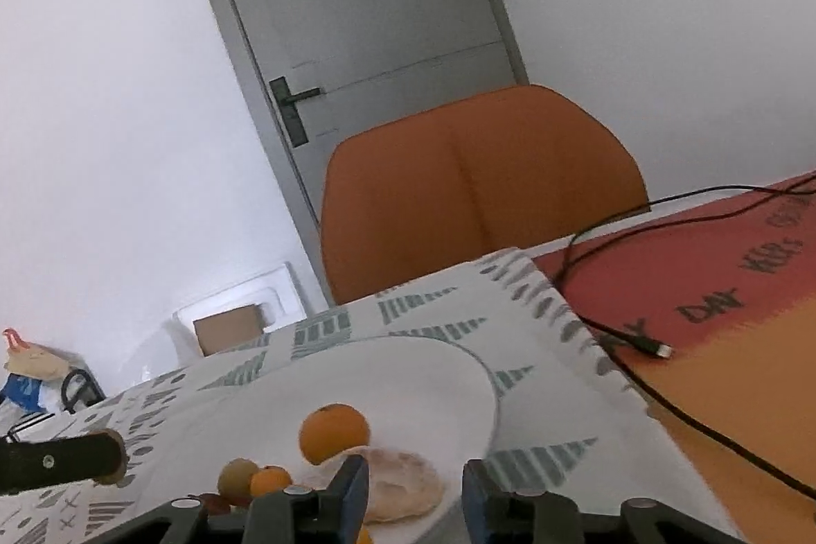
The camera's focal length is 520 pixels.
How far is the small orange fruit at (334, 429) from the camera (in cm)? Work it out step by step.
True size ≈ 3.7 cm
Edges: (299, 444), (364, 417)
Size in the image = √((364 - 299)² + (444 - 417)²) = 70 px
Distance = focal length · true size / size in the image = 520 · 3.7 / 70 = 27.5 cm
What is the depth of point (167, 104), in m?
1.38
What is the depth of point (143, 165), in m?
1.44
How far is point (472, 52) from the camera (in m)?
1.40
